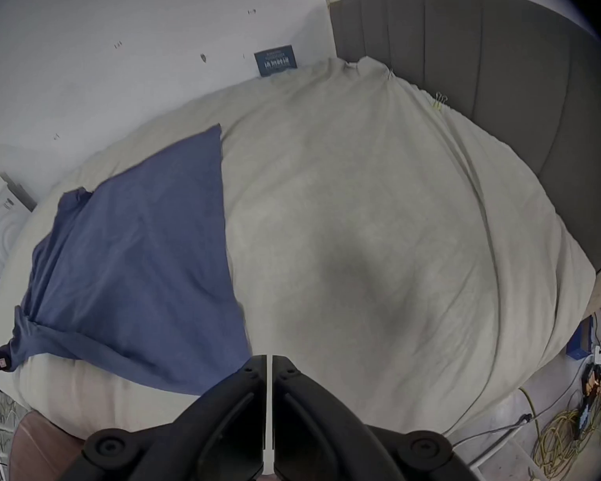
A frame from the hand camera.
Looking at this photo, what's the depth of point (398, 83) (centimeters)? Leave out the unit.
40.3
Where along the depth axis is point (324, 107), counting from the camera (centimeters)? Leave out the unit.
39.5
Is distance camera to point (387, 291) smaller than 27 centimetres?
yes
Work out how far point (89, 171) is from the camera's viewpoint. (Unit: centimeters) Leave out the unit.
60.5
Compute the depth of point (149, 322) in camera coordinates. (Unit: centimeters) Leave out the unit.
19.5
Find the distance between point (184, 326) and the camera. (Unit: centimeters) Leave out the unit.
19.1
What distance is point (85, 351) from the camera at (centimeters)? Leave out the unit.
17.2
